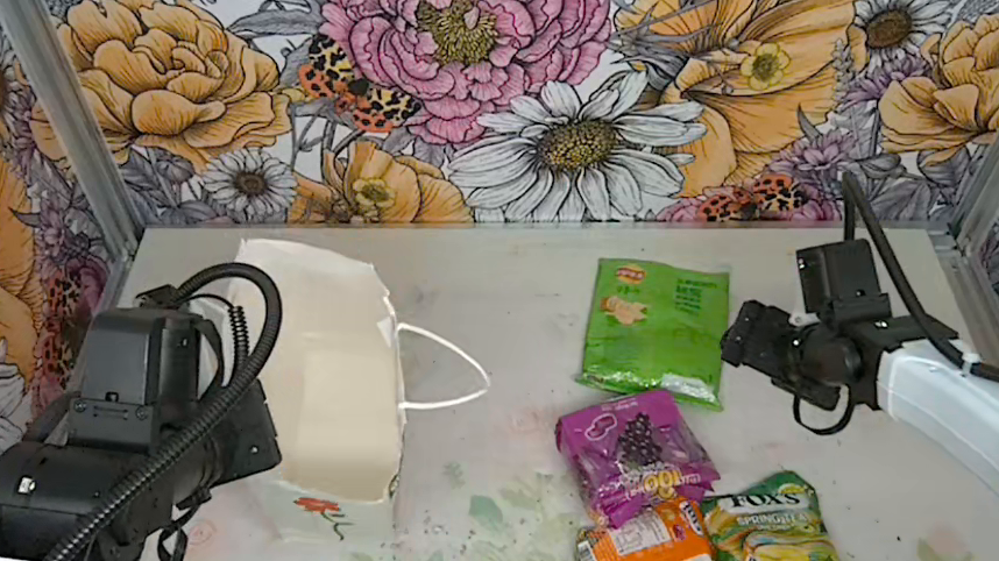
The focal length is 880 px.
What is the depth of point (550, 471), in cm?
98.7
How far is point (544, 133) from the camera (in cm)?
114.6
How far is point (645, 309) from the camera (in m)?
1.13
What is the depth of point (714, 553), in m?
0.91
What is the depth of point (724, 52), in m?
1.06
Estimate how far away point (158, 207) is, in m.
1.24
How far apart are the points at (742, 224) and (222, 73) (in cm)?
73.6
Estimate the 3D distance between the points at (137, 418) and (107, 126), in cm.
76.1
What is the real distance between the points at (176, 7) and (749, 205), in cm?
78.5
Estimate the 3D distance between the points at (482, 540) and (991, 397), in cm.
53.1
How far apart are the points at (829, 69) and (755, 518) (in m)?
0.56
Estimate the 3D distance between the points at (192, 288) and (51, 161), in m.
0.61
